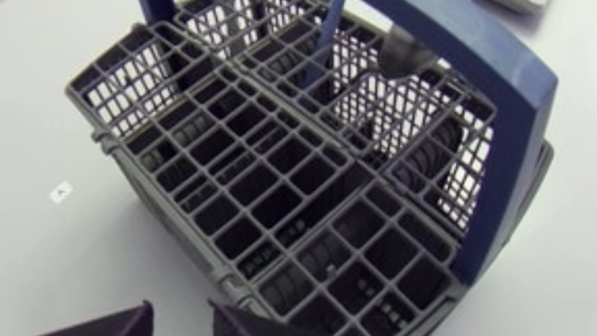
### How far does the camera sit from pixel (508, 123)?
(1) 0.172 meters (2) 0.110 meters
(2) 0.110 meters

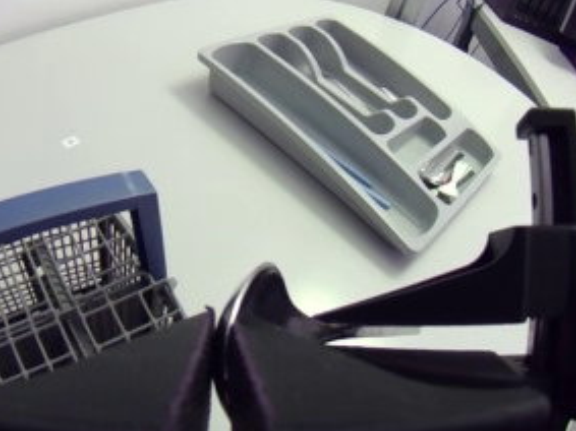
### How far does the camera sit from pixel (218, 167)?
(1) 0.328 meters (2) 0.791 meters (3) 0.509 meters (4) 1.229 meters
(3) 0.509 meters

